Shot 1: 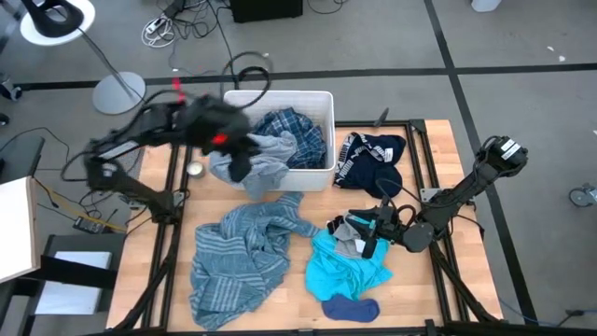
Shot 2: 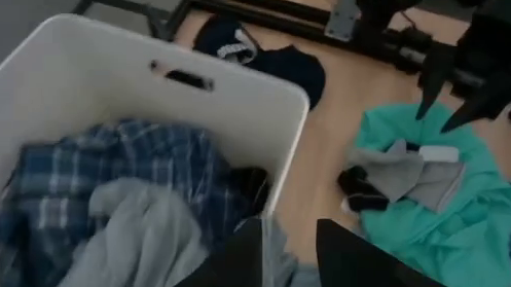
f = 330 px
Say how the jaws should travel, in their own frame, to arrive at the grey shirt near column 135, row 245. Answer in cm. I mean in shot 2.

12.7 to the left; 10.9 down; 17.0 forward

